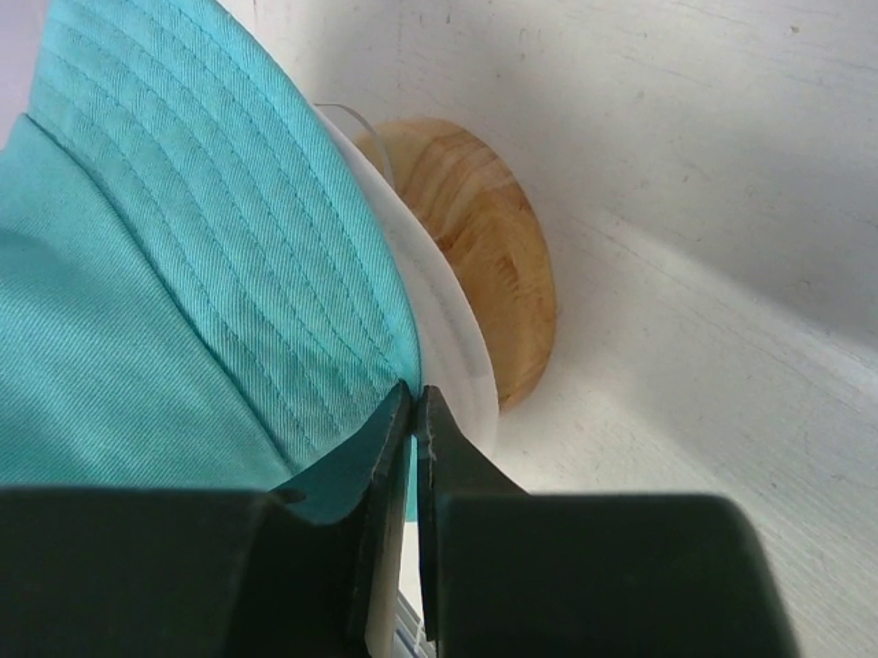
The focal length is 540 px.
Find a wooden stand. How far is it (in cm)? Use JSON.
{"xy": [458, 188], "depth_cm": 21.4}
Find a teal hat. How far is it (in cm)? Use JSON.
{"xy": [209, 322], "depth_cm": 16.9}
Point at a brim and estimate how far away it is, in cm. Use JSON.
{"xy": [217, 165], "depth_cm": 16.4}
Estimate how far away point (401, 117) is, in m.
0.26
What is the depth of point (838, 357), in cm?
14.8
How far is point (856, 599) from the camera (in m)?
0.17
